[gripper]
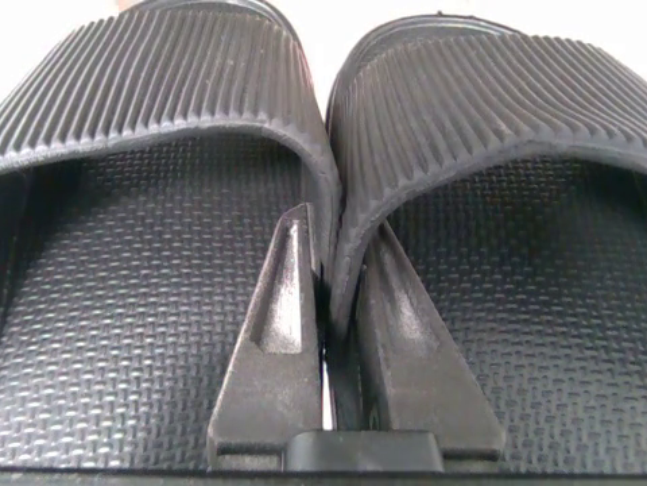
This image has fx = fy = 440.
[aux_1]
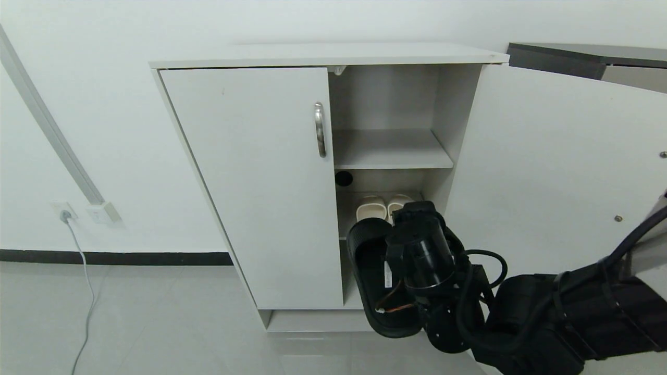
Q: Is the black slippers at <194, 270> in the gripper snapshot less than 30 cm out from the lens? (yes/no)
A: Yes.
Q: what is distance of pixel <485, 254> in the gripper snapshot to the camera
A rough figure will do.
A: 15 cm.
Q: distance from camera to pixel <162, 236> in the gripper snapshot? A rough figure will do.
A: 14 cm.
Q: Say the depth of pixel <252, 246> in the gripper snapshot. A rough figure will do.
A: 14 cm.
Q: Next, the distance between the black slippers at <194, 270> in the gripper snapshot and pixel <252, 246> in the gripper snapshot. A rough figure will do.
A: 2 cm.
